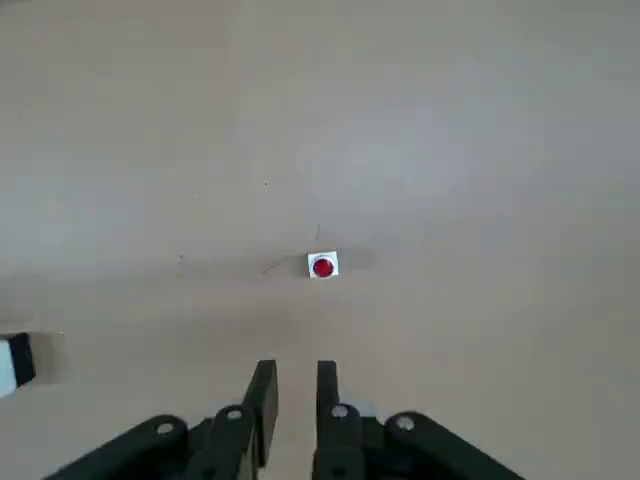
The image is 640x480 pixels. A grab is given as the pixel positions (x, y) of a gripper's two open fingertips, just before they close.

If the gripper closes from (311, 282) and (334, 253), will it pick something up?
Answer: Yes

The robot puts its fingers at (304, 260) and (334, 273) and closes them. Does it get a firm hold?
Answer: Yes

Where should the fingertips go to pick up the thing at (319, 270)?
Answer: [[300, 261], [341, 265]]

